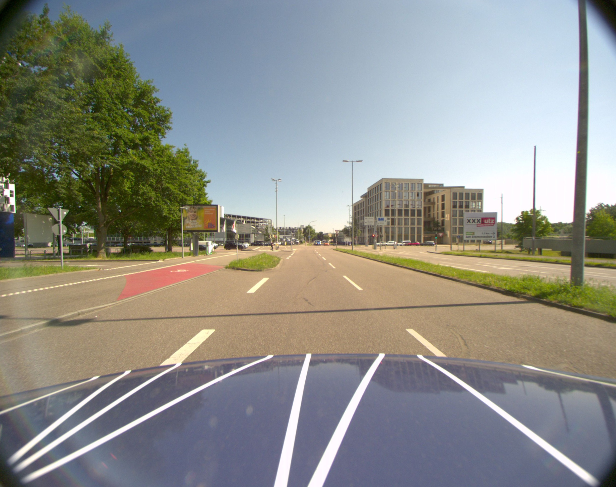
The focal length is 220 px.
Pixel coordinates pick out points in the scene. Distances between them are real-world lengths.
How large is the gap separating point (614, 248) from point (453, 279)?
26215 mm

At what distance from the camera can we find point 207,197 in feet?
121

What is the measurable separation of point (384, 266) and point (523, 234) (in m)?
42.4

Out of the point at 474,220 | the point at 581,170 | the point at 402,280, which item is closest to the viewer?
the point at 581,170

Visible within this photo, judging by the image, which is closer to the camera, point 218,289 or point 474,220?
point 218,289

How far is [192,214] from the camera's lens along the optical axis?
72.3ft

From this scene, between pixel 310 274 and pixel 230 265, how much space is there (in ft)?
21.9

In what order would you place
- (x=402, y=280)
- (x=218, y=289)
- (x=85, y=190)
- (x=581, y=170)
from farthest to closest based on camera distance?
(x=85, y=190) → (x=402, y=280) → (x=218, y=289) → (x=581, y=170)

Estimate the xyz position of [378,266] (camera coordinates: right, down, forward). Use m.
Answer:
(4.40, 1.31, 13.66)

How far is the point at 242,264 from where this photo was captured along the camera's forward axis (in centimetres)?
1462

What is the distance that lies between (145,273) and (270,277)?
718cm

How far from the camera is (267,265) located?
46.7 ft

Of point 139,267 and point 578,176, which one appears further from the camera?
point 139,267

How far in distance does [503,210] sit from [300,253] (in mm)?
44338

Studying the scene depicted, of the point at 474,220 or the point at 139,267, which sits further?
the point at 474,220

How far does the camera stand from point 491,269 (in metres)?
13.0

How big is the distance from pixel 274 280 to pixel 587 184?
9.78 metres

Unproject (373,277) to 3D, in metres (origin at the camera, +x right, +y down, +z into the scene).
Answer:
(2.91, 1.43, 9.83)

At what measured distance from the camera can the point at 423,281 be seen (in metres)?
8.45

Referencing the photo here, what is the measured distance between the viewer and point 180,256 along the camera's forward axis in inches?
900

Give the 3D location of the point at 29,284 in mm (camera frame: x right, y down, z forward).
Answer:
(-11026, 1516, 8526)

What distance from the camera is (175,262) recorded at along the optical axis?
17.3 m

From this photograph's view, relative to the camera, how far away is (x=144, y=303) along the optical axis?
651 centimetres
